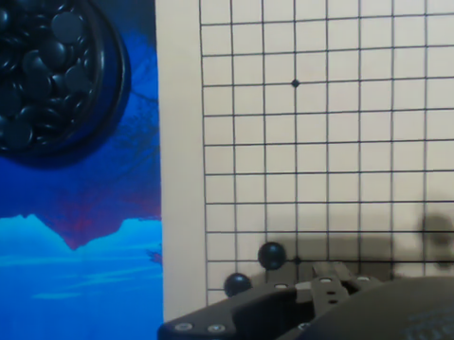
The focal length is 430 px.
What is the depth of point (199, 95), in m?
0.329
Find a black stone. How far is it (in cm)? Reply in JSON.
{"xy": [237, 284], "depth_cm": 33.0}
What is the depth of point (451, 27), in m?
0.312
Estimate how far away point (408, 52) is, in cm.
31.5
